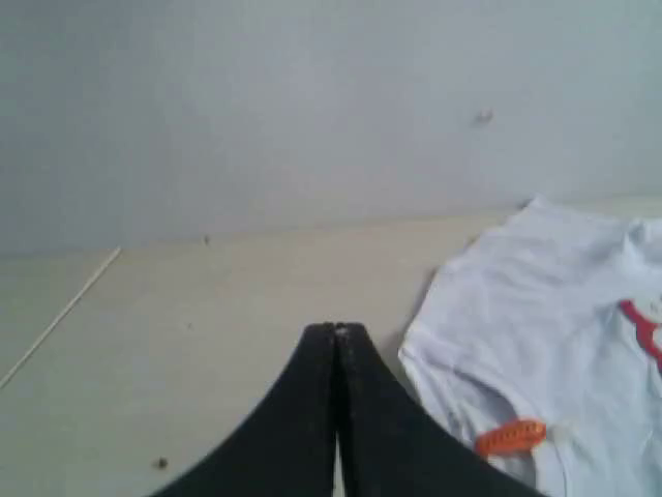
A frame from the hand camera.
Could you tell me how far to the left or right the small orange neck tag at 520,435 is from the fingers? Answer in a sentence. -> Measured left/right from the fingertips, the small orange neck tag at 520,435 sits 0.125 metres to the right.
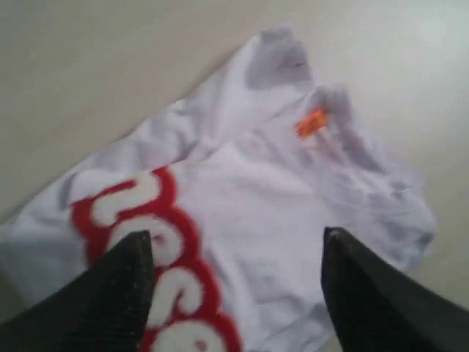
Could you tell me how far to the left or right the small orange neck tag at 315,120 is from the fingers? Answer in a sentence. -> Measured left/right from the fingertips, the small orange neck tag at 315,120 sits 0.076 metres to the right.
